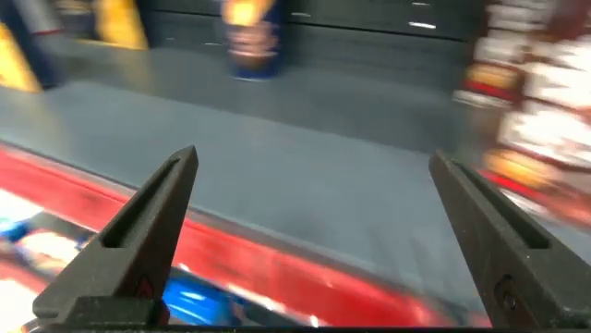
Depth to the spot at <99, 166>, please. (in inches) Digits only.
10.6
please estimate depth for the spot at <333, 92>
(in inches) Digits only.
14.7
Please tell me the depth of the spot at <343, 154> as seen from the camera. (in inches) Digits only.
11.0
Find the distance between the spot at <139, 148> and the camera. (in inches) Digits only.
11.3
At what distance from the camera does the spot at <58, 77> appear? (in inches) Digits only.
15.6
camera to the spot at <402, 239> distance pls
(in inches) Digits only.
8.1
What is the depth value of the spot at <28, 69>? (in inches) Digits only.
14.4
